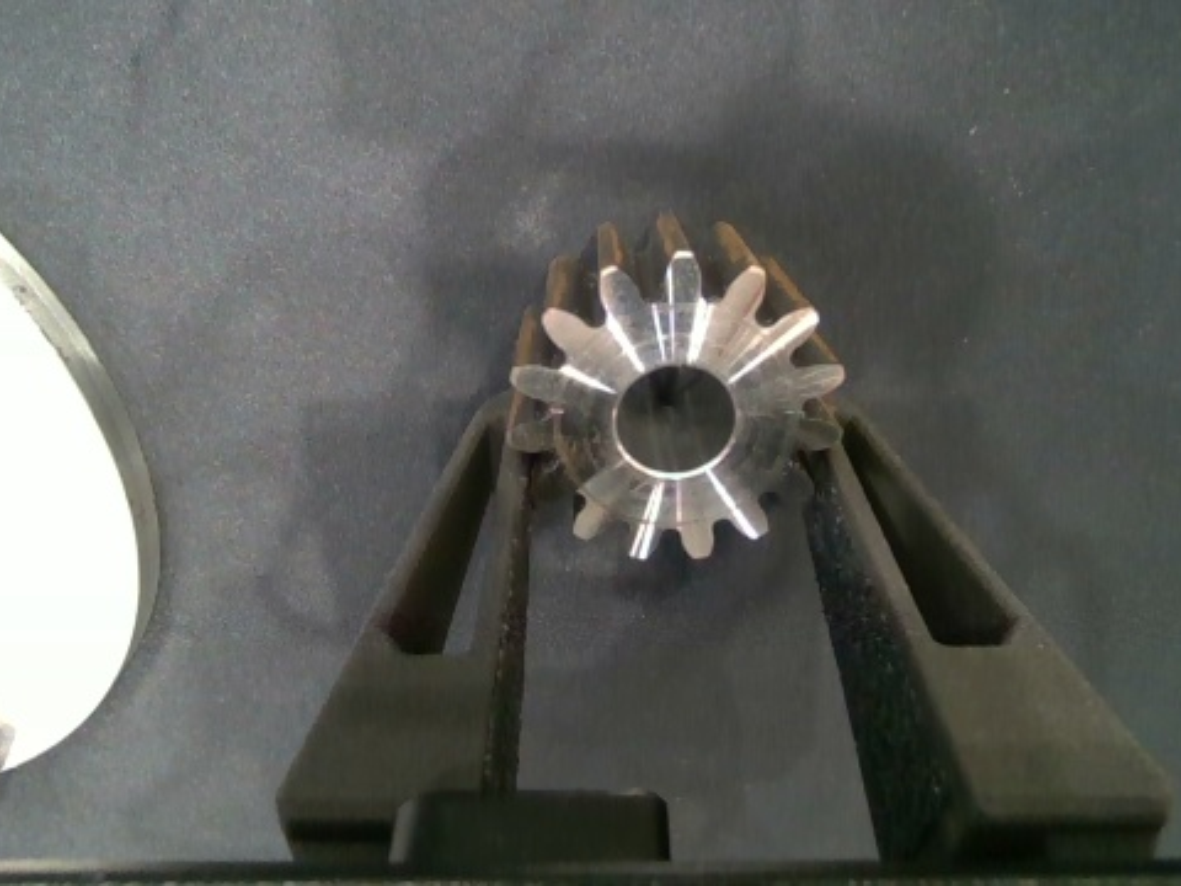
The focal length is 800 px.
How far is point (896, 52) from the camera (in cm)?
10.5
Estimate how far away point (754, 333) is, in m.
0.095
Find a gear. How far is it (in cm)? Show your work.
Pixel: (672, 458)
Edge pixels: (550, 338), (788, 462)
Apparent size = sqrt((788 - 550)^2 + (462 - 338)^2) = 268 px
Actual size: about 3.4 cm
Depth = focal length * actual size / apparent size = 800 * 3.4 / 268 = 10.1 cm
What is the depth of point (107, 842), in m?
0.177
